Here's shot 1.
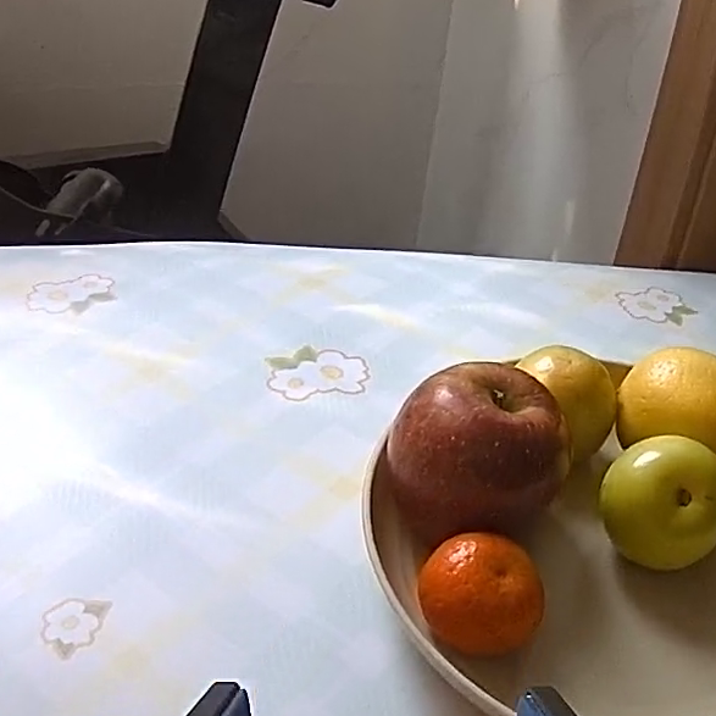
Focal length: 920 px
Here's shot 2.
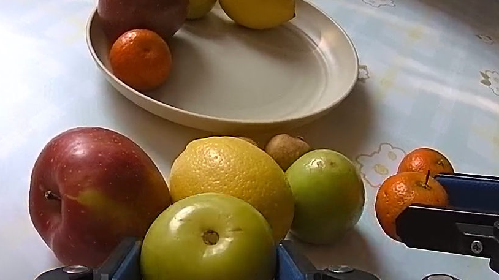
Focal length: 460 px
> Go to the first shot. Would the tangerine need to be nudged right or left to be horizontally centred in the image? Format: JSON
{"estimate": "left"}
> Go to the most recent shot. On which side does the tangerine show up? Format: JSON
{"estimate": "left"}
